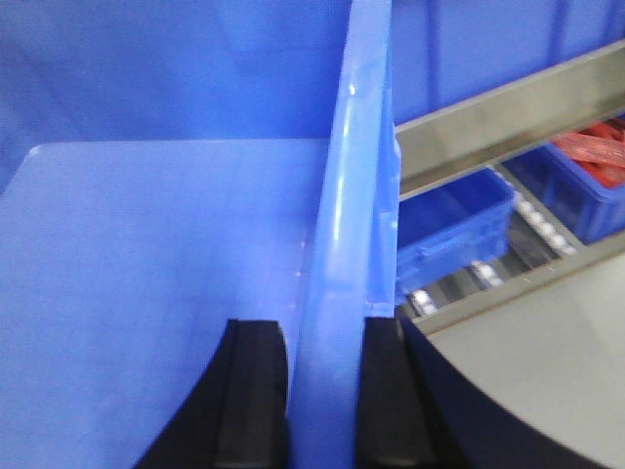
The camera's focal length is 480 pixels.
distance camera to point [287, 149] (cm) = 36.3
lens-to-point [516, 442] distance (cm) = 6.7
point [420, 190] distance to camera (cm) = 56.7
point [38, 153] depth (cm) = 38.5
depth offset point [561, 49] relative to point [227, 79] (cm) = 17.8
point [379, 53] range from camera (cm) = 17.5
